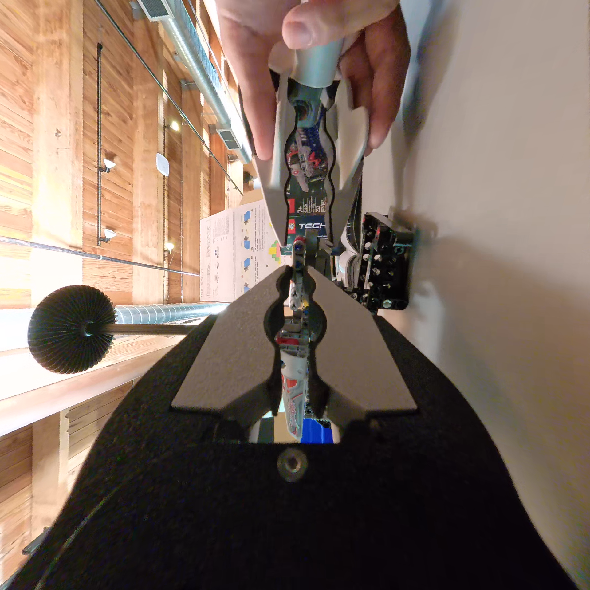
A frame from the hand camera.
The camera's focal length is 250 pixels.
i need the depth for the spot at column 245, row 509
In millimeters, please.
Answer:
44
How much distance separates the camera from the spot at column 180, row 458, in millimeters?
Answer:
51
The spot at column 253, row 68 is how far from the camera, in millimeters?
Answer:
140
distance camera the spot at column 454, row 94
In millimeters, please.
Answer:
93
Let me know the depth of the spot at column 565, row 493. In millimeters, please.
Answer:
51
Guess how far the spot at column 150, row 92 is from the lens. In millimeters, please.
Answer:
3534
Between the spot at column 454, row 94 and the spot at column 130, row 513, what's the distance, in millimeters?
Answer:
153
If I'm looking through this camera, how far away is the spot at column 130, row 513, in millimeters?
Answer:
43
